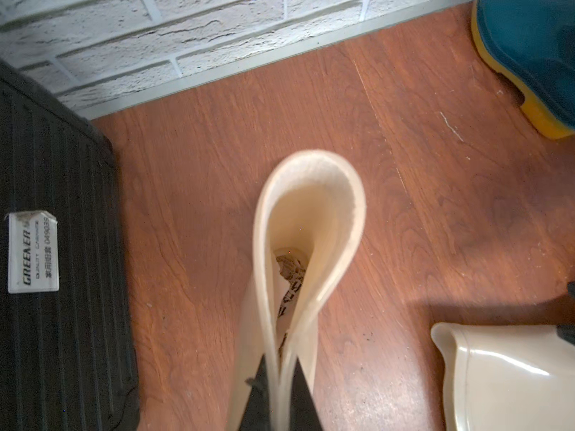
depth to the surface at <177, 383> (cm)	29.8
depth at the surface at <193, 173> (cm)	35.6
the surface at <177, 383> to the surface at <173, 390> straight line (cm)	1.0
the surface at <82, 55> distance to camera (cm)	32.2
